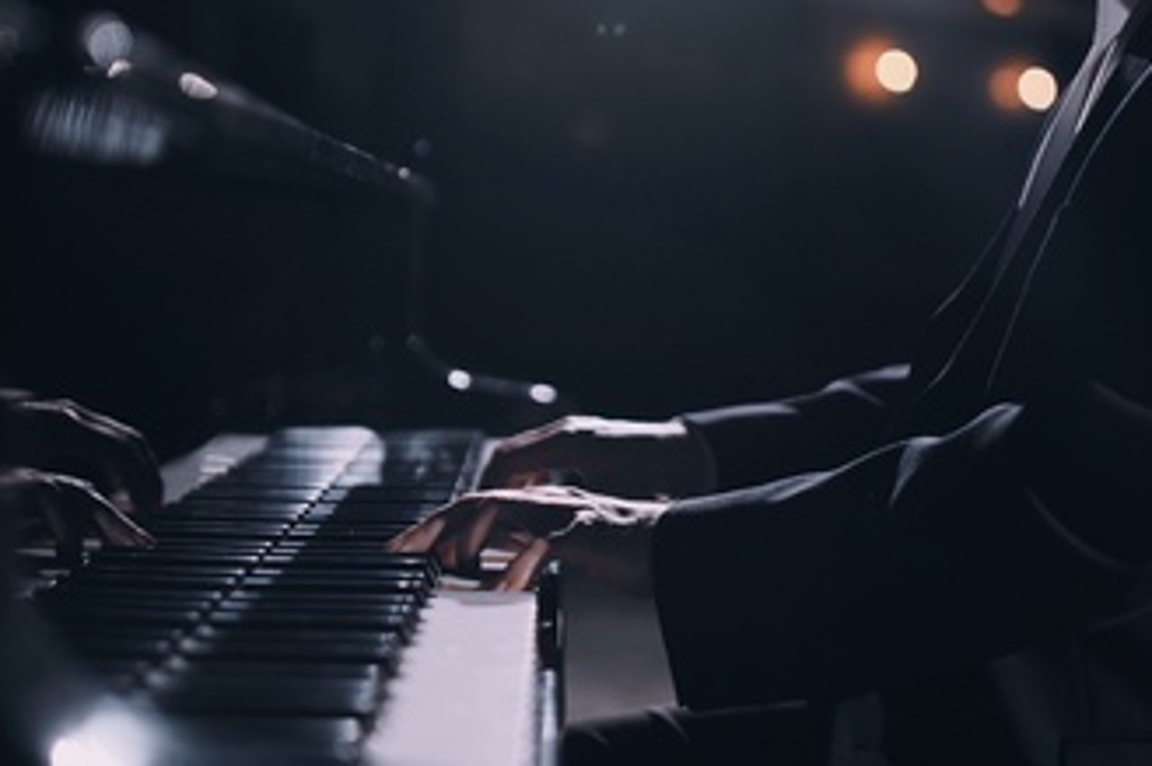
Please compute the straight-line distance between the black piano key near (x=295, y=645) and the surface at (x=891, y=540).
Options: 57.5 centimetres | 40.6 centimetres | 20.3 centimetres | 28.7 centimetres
28.7 centimetres
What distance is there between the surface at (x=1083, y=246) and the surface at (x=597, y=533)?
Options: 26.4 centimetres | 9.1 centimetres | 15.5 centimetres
26.4 centimetres
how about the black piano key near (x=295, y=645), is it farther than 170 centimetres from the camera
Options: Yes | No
No
